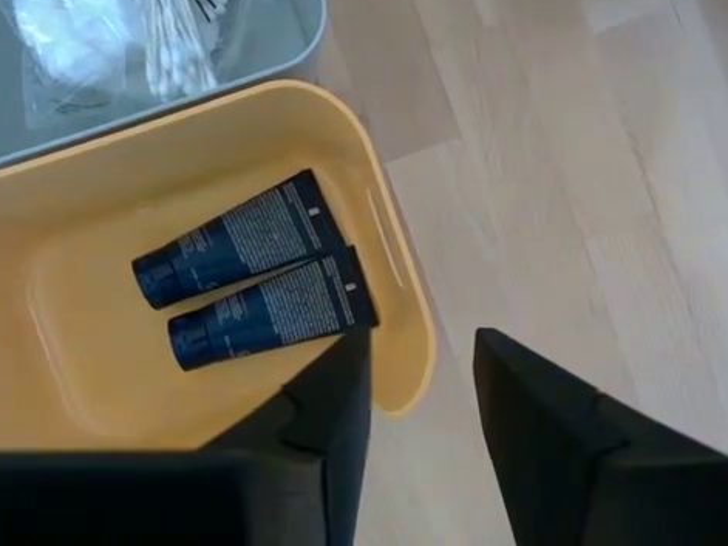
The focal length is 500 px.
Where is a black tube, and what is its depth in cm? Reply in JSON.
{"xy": [275, 231], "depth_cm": 26.0}
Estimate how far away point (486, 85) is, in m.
0.283
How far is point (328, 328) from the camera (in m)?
0.264
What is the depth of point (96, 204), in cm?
24.5
